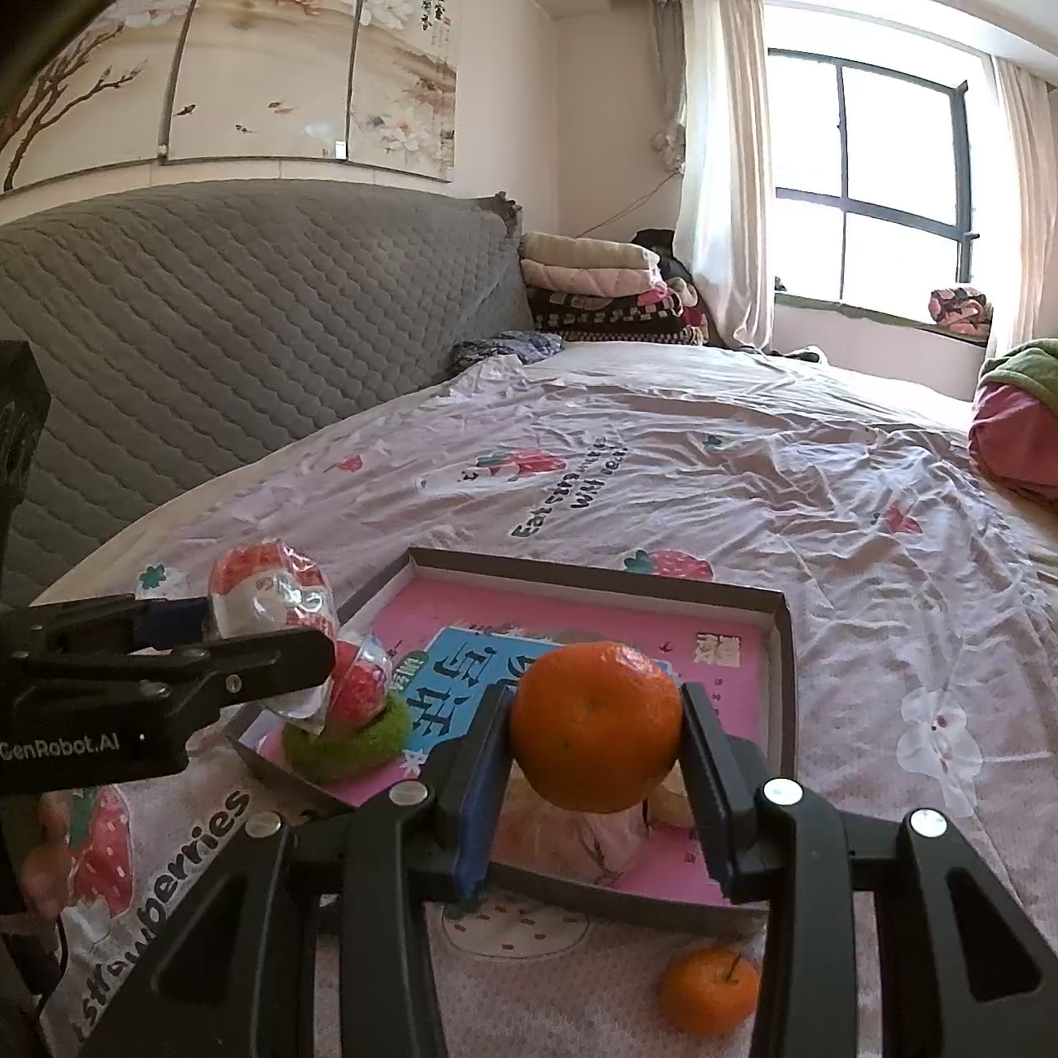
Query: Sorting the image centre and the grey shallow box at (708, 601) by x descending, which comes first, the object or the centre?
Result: the object
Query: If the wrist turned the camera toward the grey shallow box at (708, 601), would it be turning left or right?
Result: right
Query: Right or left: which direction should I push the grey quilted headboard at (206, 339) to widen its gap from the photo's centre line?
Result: left
